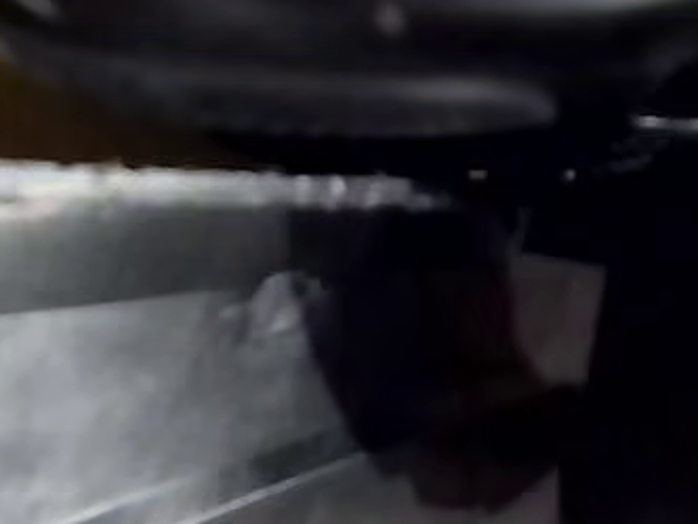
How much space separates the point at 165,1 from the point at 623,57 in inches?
1.42

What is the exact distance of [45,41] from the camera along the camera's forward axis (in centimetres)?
6.1

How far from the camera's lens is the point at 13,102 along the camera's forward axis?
95 millimetres

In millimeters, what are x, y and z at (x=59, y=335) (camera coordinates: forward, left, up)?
(89, 36, -10)

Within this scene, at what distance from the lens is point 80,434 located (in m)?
0.092

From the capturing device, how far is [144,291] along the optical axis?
0.292ft

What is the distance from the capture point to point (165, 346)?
92mm

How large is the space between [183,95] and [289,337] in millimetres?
42

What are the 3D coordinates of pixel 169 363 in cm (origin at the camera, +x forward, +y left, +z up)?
(9.2, 2.4, -1.4)

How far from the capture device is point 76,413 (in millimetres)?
91

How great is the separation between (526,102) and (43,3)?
4.0 centimetres

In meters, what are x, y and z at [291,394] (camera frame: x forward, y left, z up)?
(0.096, 0.008, -0.020)

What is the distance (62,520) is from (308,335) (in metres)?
0.040

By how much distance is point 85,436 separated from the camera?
9.2cm

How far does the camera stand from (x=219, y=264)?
8.9 centimetres

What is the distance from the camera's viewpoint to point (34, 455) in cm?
9.1
